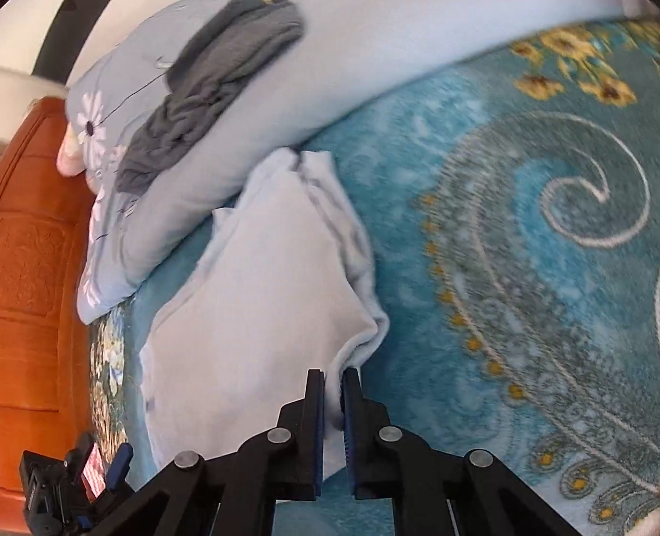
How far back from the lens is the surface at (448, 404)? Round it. 13 cm
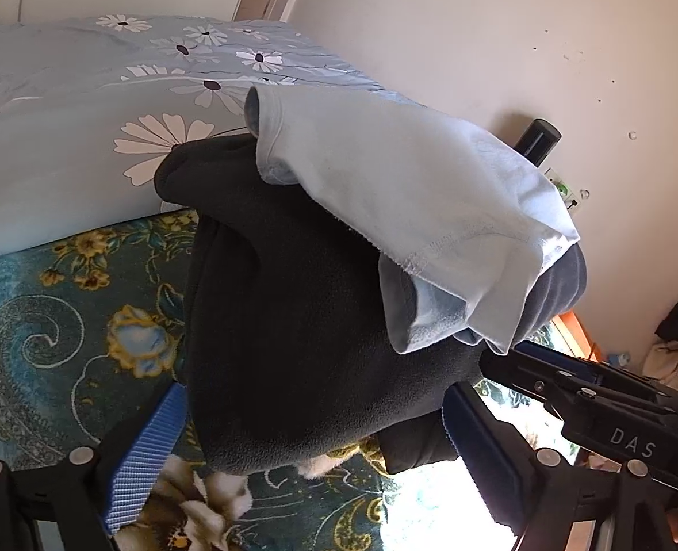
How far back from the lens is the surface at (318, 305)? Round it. 15 cm
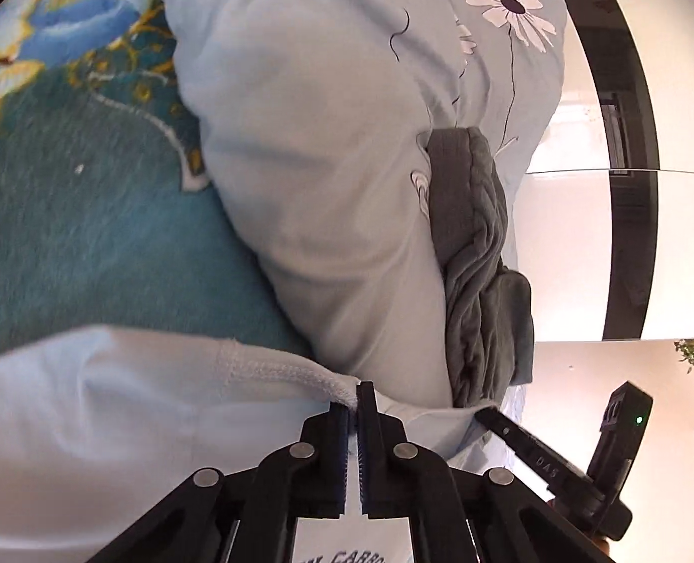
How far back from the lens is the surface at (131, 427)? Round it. 8 cm
